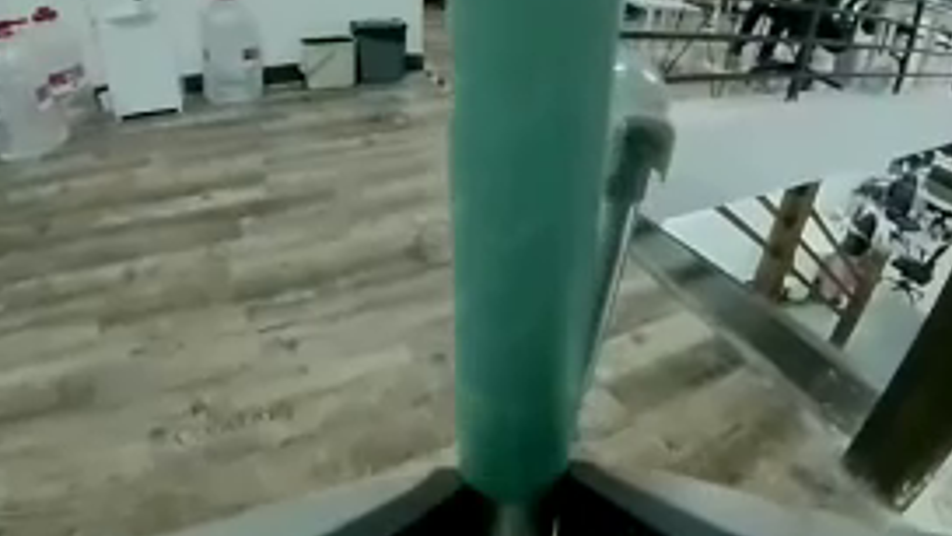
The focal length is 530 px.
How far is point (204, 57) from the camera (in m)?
2.262
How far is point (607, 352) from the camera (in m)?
1.065
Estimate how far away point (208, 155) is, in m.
1.808
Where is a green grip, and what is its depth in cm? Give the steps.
Pixel: (519, 376)
Edge pixels: (456, 63), (610, 69)
Span in pixels = sqrt((610 - 456)^2 + (69 - 63)^2) = 154 px
True span: about 2.6 cm
Depth = focal length * true span / span in pixels = 530 * 2.6 / 154 = 8.9 cm
